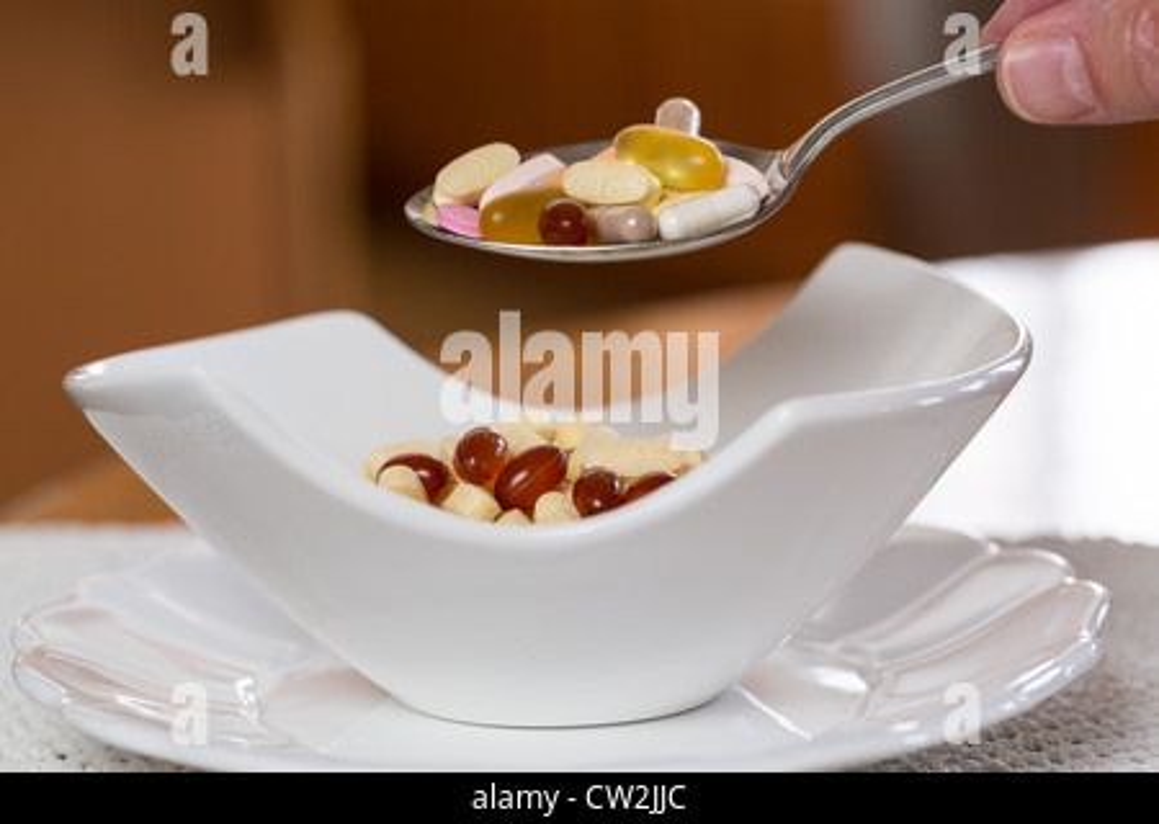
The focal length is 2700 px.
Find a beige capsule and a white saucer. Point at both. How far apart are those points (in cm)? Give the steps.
Beige capsule: at (609, 184), depth ≈ 52.0 cm
White saucer: at (786, 711), depth ≈ 46.0 cm
Difference across the image ≈ 10.0 cm
Depth difference = 52.0 − 46.0 = 6.0 cm
Straight-line distance = √(difference across the image² + depth difference²) = √(10.0² + 6.0²) = 11.7 cm
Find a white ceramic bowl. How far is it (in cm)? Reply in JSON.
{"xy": [583, 578], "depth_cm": 42.6}
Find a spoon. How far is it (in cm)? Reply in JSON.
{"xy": [755, 158], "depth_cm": 56.3}
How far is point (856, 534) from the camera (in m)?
0.44
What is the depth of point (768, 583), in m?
0.44
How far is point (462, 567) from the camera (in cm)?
42.5
